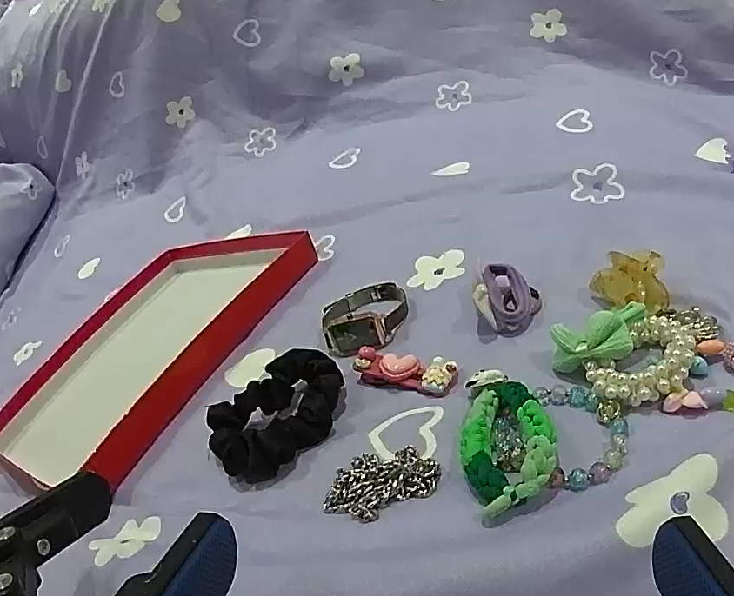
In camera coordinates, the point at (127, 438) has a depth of 0.30 meters.
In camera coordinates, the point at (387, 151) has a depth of 0.55 meters.
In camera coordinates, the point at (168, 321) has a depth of 0.47 meters.
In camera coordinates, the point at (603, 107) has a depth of 0.49 meters.
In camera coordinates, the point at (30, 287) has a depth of 0.69 meters.
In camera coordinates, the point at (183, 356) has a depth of 0.34 meters.
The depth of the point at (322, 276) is 0.43 meters.
